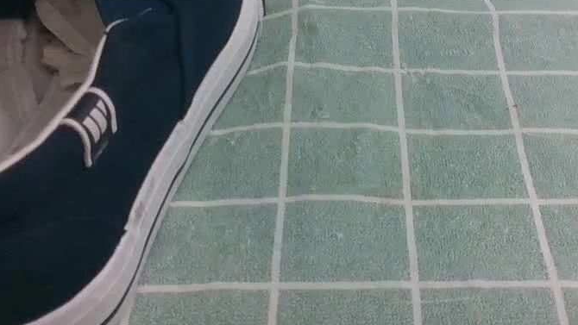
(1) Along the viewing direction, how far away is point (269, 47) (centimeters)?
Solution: 36.4 centimetres.
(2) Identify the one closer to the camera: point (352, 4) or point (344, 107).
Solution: Point (344, 107).
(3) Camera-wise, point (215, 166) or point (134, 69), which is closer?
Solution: Point (134, 69).
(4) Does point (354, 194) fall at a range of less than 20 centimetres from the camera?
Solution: No.
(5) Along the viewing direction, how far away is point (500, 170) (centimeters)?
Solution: 30.1 centimetres.
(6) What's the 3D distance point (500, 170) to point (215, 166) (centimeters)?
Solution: 11.2 centimetres.
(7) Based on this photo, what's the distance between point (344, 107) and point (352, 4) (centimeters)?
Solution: 8.0 centimetres.
